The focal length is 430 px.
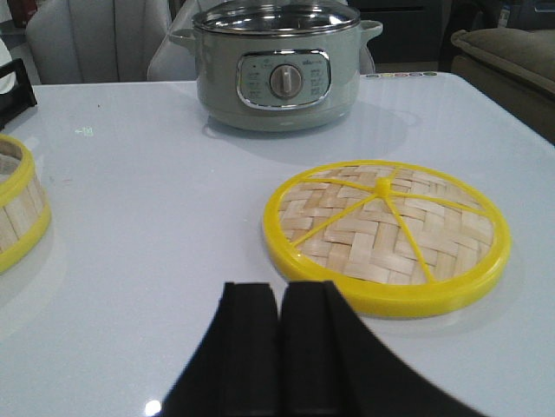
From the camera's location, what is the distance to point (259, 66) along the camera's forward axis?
53.0cm

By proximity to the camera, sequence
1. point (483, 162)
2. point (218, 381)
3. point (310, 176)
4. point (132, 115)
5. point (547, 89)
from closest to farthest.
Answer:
point (218, 381) < point (310, 176) < point (483, 162) < point (132, 115) < point (547, 89)

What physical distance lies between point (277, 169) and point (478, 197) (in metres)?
0.22

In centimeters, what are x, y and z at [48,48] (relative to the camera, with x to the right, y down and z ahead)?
(-72.6, -48.0, 138.1)

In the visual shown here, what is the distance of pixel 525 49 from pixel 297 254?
128.2 cm

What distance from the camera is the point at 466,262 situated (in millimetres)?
335

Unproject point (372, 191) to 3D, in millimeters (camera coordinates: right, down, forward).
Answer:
(90, -6, 394)

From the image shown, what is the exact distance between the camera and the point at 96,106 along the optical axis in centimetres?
73.1

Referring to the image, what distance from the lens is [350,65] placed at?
1.909ft

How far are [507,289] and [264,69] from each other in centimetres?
35.8

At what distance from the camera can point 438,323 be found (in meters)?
0.31

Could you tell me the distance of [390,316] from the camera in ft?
1.04

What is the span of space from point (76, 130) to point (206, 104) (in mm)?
203

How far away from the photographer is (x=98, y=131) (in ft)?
2.08

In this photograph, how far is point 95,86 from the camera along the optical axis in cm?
82.1

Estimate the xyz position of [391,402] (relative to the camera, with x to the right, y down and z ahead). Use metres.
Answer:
(0.019, 0.033, 0.069)

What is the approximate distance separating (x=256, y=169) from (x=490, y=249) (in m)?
0.27

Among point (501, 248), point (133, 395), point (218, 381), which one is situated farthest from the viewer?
point (501, 248)

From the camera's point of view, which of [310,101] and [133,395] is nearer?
[133,395]

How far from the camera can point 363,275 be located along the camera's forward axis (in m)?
0.33

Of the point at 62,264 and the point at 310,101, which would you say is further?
the point at 310,101

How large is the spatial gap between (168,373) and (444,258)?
22.0 cm

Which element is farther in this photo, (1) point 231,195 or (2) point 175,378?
(1) point 231,195
